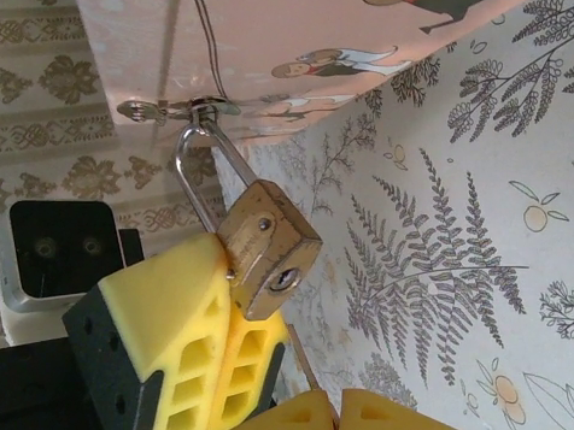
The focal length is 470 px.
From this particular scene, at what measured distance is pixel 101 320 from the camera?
0.140 metres

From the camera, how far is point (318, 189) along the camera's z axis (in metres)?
0.292

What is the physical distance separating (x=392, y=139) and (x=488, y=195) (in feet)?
0.195

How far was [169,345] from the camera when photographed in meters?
0.124

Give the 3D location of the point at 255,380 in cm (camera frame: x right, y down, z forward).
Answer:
(-1.0, 5.4, 15.3)

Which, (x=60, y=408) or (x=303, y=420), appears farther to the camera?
(x=60, y=408)

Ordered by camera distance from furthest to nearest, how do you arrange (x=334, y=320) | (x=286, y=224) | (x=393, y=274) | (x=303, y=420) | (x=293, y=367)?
(x=293, y=367)
(x=334, y=320)
(x=393, y=274)
(x=286, y=224)
(x=303, y=420)

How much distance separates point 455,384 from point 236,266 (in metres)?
0.118

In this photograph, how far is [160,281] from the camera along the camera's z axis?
133 millimetres

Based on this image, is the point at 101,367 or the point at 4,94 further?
the point at 4,94

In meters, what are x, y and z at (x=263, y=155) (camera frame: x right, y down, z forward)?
(-0.019, -0.048, 0.396)

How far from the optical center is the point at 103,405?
0.460 ft

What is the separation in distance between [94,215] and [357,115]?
126mm

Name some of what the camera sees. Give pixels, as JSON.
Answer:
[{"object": "slim silvery key", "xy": [302, 364]}]

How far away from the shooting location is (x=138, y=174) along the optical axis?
0.681 m

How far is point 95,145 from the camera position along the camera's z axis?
2.208 ft

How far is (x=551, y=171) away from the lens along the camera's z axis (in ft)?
0.401

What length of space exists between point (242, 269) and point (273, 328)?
0.031 meters
